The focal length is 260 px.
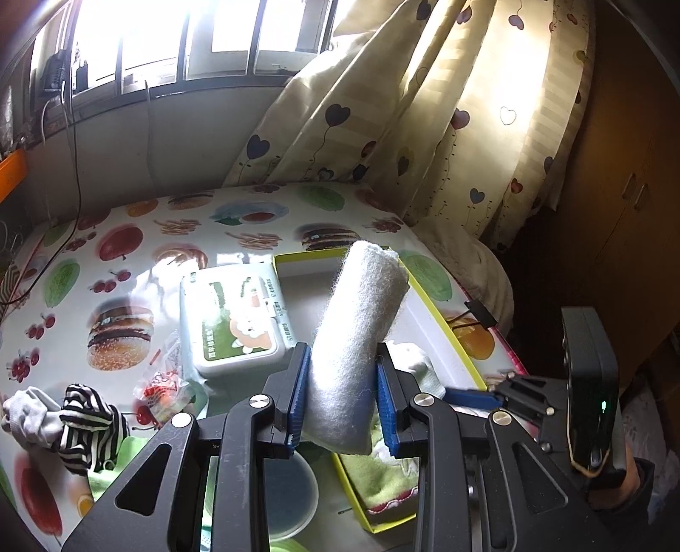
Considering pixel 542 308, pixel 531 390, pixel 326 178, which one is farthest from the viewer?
pixel 542 308

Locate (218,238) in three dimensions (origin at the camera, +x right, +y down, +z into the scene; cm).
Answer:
(-17.3, -6.7, 34.4)

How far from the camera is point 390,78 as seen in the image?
34.6 centimetres

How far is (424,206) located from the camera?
29.51 inches

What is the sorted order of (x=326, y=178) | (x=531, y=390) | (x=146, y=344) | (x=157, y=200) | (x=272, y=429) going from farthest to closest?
(x=326, y=178) > (x=157, y=200) > (x=146, y=344) > (x=531, y=390) > (x=272, y=429)

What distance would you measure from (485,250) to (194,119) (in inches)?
30.43

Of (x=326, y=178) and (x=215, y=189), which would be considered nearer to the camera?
(x=215, y=189)

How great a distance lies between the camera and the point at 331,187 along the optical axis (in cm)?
51.2

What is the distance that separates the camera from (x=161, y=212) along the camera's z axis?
0.37 m

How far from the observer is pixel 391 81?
1.161ft

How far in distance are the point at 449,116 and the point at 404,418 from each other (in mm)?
600

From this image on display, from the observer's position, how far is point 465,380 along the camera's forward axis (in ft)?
0.76

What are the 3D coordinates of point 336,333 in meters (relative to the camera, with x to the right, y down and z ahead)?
(-0.001, 0.020, 0.108)

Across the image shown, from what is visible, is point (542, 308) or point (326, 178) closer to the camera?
point (326, 178)

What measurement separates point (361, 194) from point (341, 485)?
491 mm

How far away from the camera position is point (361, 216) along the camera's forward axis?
0.45 metres

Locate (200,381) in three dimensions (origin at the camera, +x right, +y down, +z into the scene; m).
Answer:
(-0.088, 0.062, 0.143)

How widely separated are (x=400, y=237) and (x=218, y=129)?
40.6cm

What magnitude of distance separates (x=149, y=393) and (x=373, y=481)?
182 millimetres

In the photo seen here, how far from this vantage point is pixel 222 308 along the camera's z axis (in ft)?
0.60

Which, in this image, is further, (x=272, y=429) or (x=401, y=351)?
(x=401, y=351)

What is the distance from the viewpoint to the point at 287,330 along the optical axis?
188 millimetres

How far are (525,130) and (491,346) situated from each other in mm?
605
